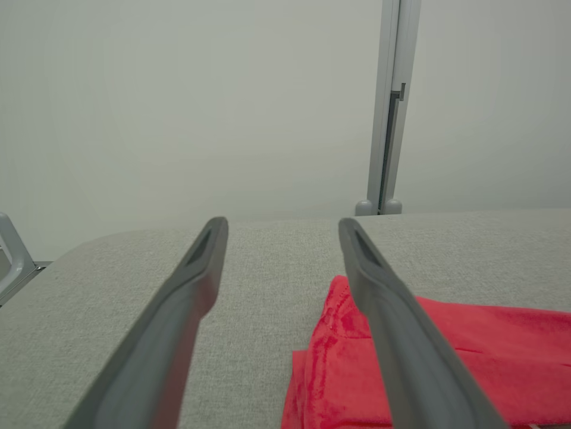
- Could you estimate how far point (327,330) is from the camera?
A) 214 mm
B) 411 mm
C) 790 mm
- A)
- depth of point (209,30)
A) 335 mm
B) 547 mm
C) 205 mm
- B)
- What distance is point (219,55) from the camera at?
A) 125 mm
B) 267 mm
C) 59 mm
D) 567 mm
- D)
- So how far away from us is point (324,49) in this picture?
A) 550 mm
B) 221 mm
C) 868 mm
D) 349 mm
- A)
- Which is the more distant of point (150,85) and point (470,37)?
A) point (150,85)
B) point (470,37)
- A)
- What is the depth value of point (287,37)?
A) 865 mm
B) 544 mm
C) 342 mm
- B)
